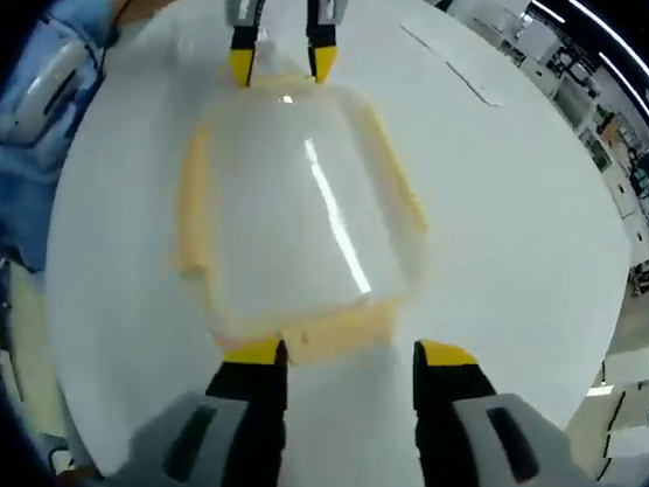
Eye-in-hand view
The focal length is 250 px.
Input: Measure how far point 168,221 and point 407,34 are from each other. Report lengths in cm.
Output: ~53.4 centimetres
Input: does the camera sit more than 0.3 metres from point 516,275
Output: no
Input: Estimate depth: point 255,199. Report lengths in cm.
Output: ~15.3 centimetres
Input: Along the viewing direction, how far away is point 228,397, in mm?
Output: ~66 millimetres
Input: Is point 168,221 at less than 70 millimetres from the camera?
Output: no
